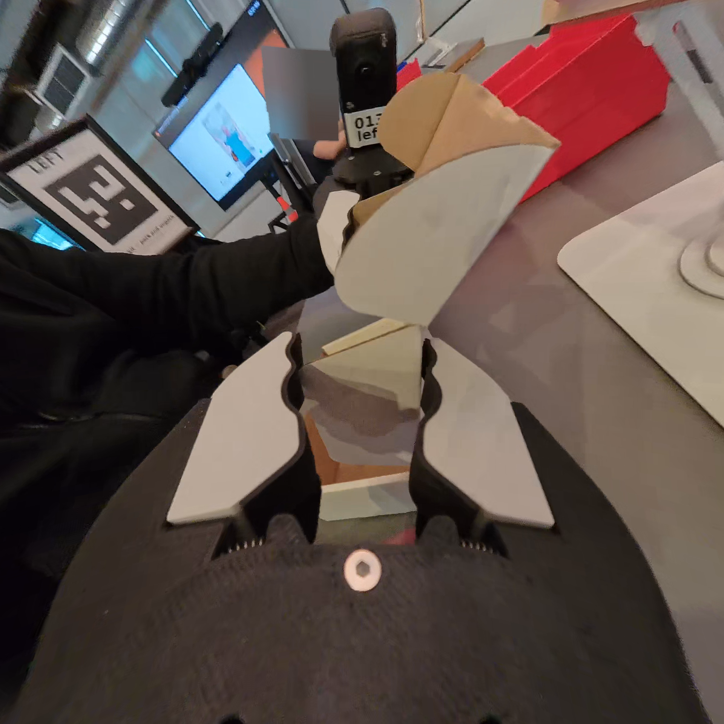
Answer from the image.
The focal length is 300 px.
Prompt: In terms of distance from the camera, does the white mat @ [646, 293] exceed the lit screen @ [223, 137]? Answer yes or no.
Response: no

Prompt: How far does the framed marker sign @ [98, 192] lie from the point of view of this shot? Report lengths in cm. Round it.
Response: 71

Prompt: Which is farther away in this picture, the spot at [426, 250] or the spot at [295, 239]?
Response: spot at [295, 239]

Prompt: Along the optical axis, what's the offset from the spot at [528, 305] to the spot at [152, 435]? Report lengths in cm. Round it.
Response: 7

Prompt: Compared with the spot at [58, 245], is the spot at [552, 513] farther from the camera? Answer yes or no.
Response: no

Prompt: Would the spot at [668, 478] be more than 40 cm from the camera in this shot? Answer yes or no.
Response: no

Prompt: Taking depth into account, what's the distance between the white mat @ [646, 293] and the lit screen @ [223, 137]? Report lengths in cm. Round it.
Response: 438

